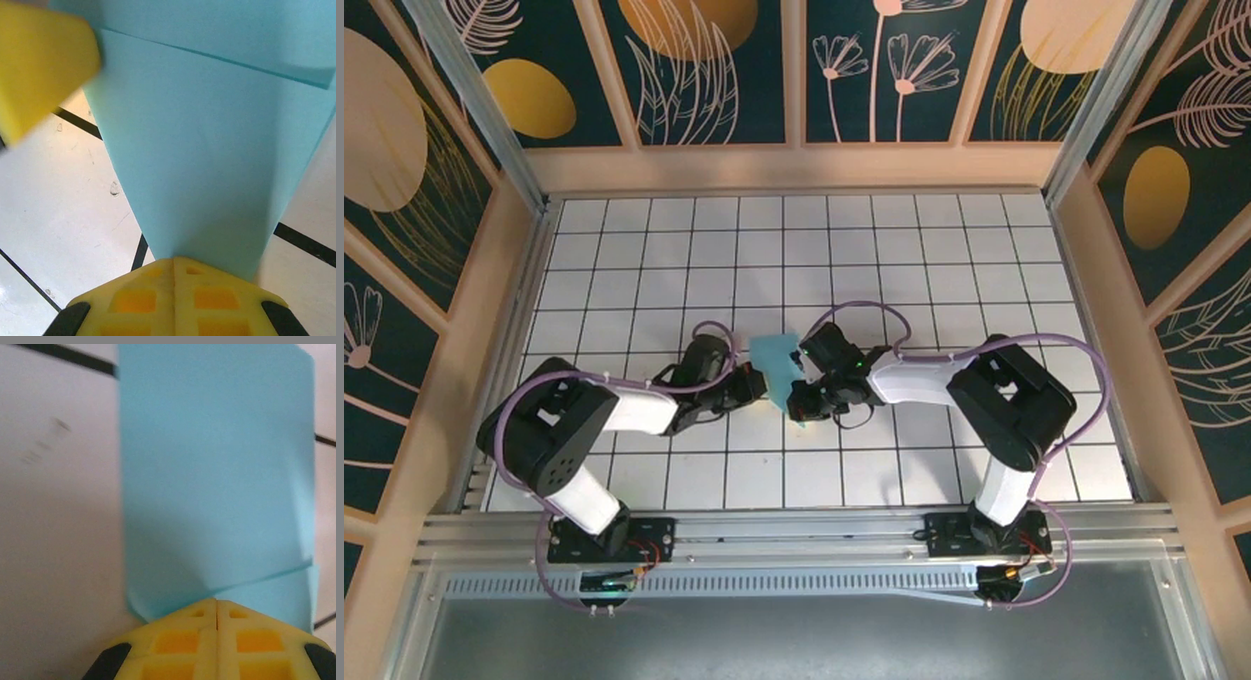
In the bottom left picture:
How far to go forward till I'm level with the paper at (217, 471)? approx. 2.7 cm
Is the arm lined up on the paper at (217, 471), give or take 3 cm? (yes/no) no
